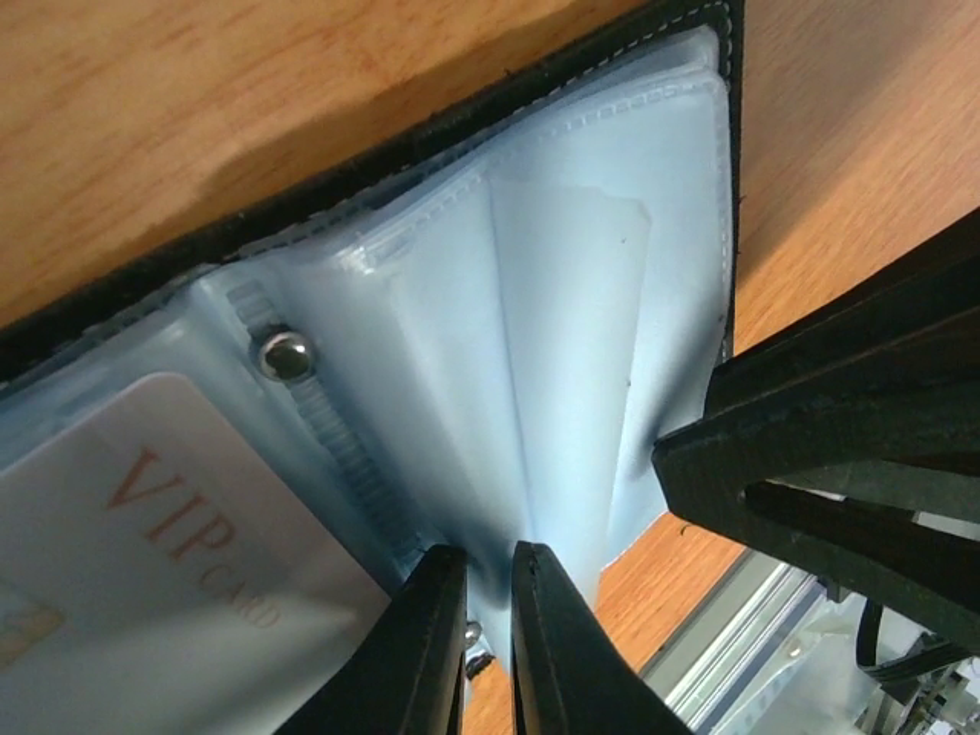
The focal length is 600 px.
Where is the white VIP credit card left-right relative to the gripper fingers, and how far? (in mm) Reply in plain English.
The TCP must translate sideways to align with the white VIP credit card, by 35 millimetres to the left.
